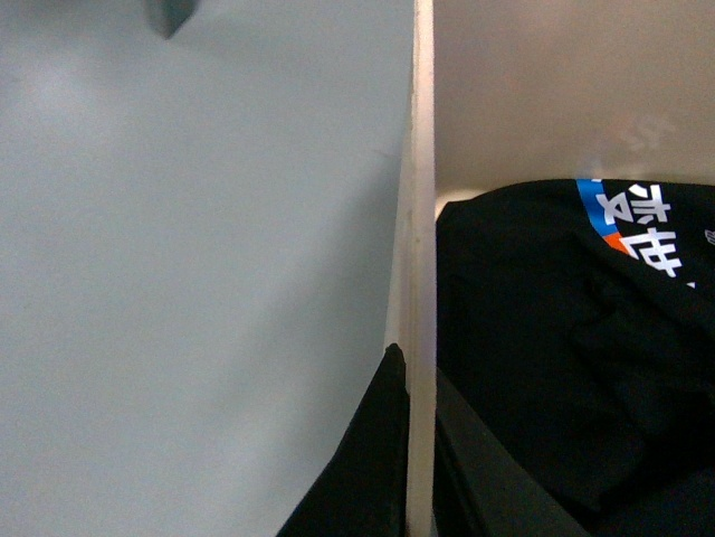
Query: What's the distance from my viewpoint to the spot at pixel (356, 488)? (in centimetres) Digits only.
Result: 6.1
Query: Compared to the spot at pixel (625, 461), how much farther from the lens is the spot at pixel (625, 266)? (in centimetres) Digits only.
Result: 3.5
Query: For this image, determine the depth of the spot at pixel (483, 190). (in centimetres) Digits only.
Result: 28.5
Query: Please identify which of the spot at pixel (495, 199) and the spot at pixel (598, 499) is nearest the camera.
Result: spot at pixel (598, 499)
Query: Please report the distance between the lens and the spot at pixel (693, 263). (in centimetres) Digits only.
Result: 25.7
